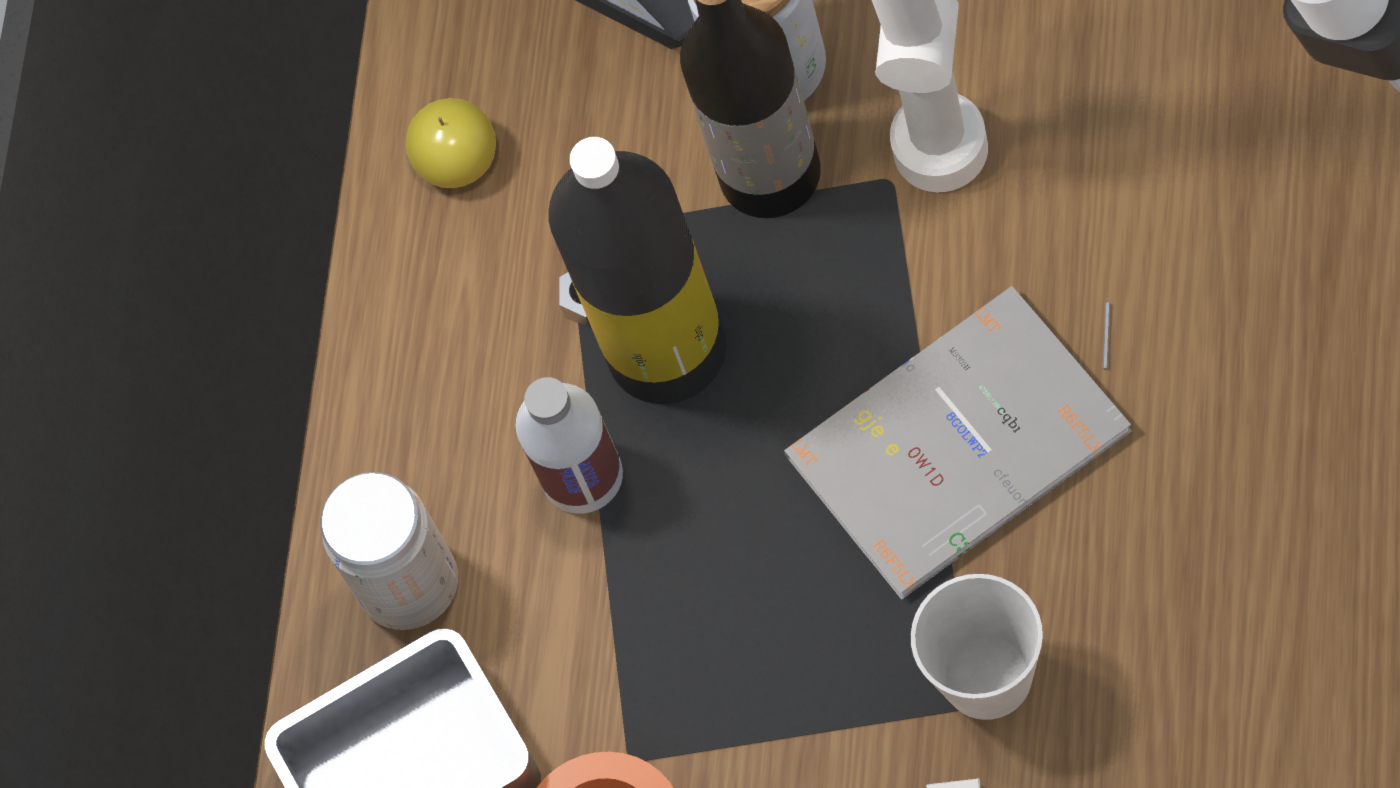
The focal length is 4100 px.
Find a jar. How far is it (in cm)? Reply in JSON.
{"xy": [388, 550], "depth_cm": 280.0}
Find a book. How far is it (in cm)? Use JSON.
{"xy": [957, 441], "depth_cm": 289.5}
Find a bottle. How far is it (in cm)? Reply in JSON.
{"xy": [568, 446], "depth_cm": 283.4}
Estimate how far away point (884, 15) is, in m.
2.78
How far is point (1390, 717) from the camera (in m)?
2.78
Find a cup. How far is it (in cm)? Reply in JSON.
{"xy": [978, 644], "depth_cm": 284.2}
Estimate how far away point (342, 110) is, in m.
3.72
